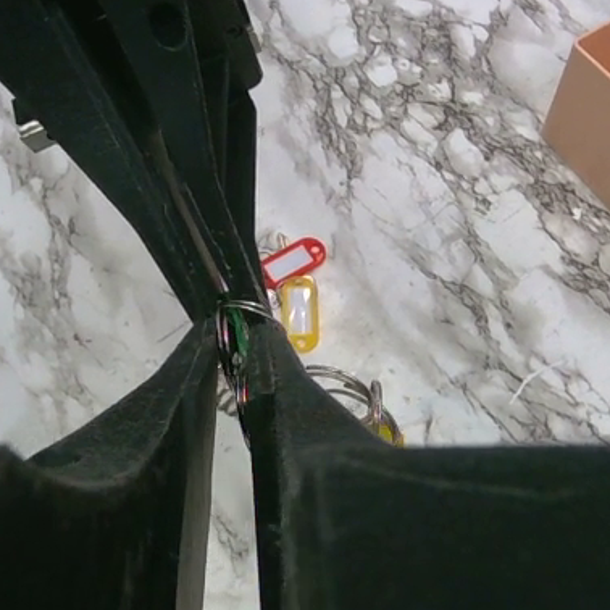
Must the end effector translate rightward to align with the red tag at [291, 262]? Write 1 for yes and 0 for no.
1
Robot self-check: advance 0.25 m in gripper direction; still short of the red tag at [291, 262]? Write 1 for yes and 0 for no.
0
